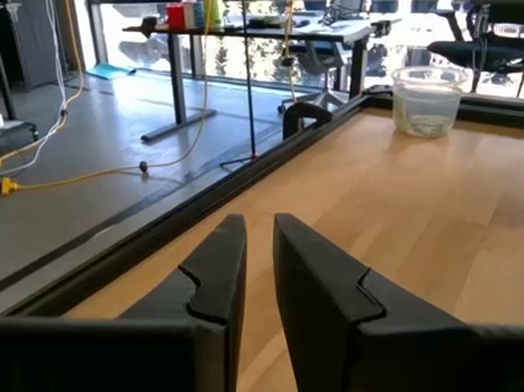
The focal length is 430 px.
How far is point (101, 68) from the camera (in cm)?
475.3
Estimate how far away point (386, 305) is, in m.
0.060
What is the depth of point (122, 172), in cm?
253.3
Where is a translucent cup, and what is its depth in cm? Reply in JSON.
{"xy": [430, 88], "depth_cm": 60.3}
